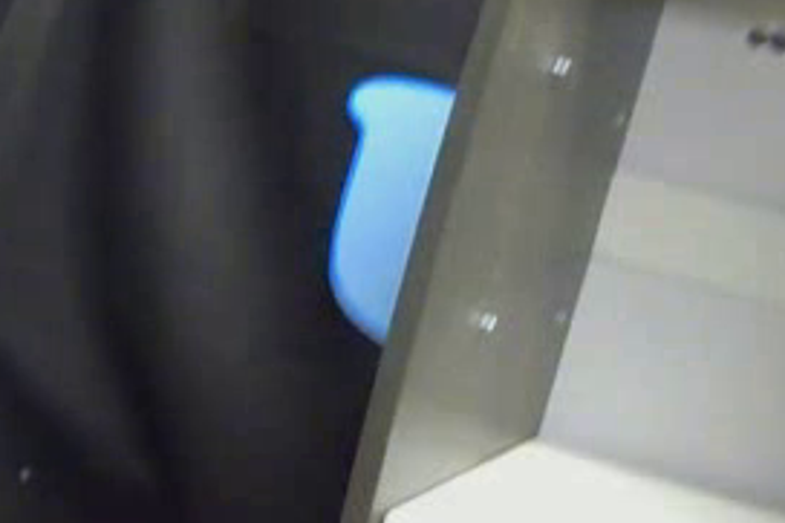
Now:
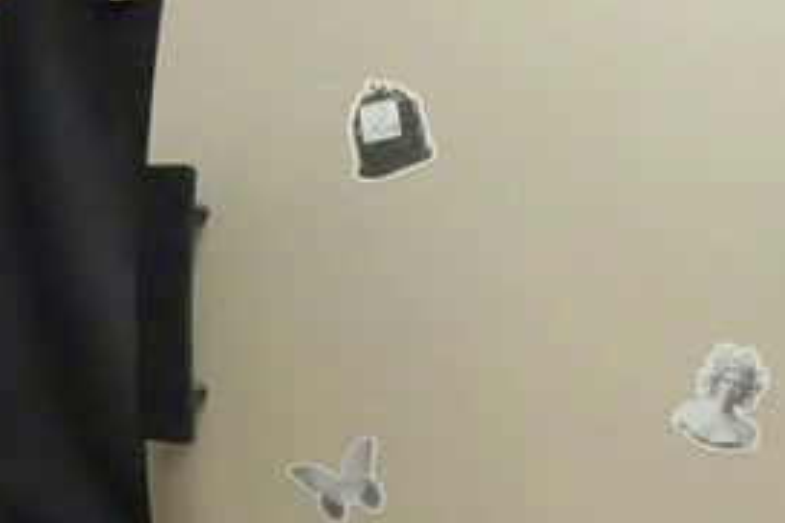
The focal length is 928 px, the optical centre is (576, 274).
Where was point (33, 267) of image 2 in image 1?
[99, 112]
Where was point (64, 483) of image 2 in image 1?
[66, 352]
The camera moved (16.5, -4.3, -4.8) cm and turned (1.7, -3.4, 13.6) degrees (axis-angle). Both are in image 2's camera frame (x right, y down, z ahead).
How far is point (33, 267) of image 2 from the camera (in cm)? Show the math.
In image 1: (99, 112)
Lens distortion: too large to triangulate
Depth: about 101.1 cm
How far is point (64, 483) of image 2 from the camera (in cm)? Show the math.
In image 1: (66, 352)
Lens distortion: too large to triangulate
Depth: about 102.9 cm
